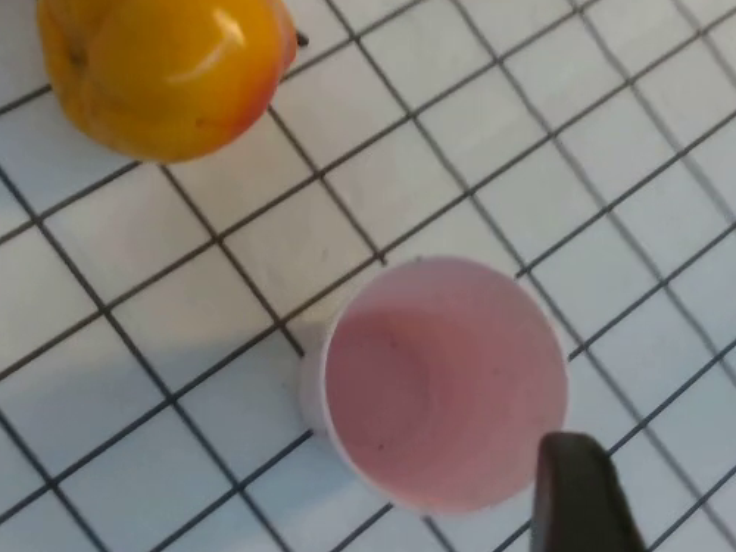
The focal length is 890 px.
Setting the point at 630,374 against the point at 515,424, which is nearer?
the point at 515,424

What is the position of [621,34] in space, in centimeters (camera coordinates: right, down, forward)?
(11.6, -11.0, 40.9)

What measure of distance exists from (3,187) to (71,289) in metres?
0.04

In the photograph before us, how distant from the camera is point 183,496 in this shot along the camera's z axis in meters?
0.32

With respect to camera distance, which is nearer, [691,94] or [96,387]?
[96,387]

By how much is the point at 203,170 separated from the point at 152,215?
26mm

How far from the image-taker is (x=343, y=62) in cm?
37.0

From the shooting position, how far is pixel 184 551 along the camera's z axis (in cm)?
31.7

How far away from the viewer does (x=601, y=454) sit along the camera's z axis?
0.11 m

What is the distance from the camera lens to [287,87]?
361mm

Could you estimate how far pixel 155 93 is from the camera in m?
0.28

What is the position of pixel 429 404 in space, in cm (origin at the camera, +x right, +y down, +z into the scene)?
(2.4, 5.0, 34.7)

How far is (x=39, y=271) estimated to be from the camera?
1.077ft

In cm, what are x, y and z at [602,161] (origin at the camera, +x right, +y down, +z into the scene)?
(10.3, -5.0, 39.3)

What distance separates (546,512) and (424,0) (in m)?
0.33

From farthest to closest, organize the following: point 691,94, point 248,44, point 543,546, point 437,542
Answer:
point 691,94 → point 437,542 → point 248,44 → point 543,546

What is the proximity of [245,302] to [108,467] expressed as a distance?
76mm

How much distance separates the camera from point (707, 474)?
0.38 m

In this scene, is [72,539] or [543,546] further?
[72,539]

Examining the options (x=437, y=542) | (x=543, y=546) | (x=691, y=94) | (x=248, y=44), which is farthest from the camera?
(x=691, y=94)

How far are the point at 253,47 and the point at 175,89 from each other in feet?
0.10

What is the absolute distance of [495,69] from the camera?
38.8 centimetres

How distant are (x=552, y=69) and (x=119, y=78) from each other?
0.653ft
